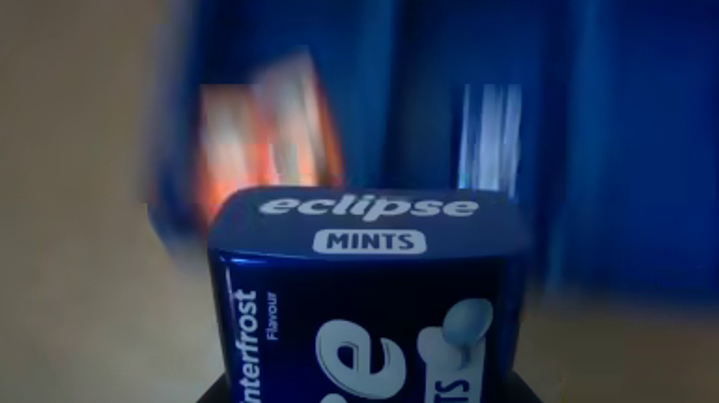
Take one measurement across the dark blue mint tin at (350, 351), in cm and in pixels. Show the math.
Actual size ≈ 3.2 cm
Endpoints: (225, 350), (513, 353)
Apparent size = √((513 - 225)² + (353 - 350)²) = 288 px
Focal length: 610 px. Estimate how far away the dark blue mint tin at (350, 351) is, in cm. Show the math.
Distance = focal length · actual size / apparent size = 610 · 3.2 / 288 = 6.8 cm
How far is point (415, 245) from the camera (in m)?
0.064
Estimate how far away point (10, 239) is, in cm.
37.3
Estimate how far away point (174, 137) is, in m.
0.297
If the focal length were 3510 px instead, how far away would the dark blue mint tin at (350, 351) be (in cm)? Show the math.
Distance = focal length · actual size / apparent size = 3510 · 3.2 / 288 = 39.0 cm
